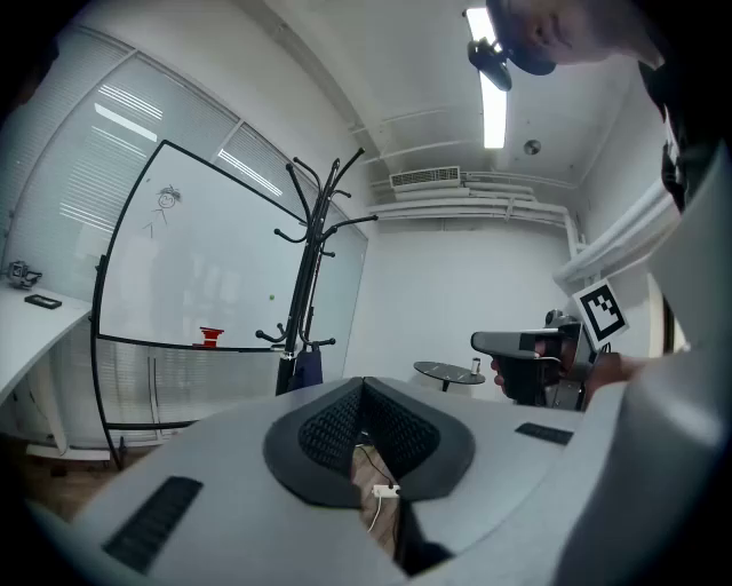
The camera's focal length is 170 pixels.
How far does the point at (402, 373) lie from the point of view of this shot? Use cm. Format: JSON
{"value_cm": 222}

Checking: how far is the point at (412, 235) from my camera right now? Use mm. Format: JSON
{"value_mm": 2607}

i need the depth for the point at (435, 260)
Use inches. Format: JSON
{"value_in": 94}

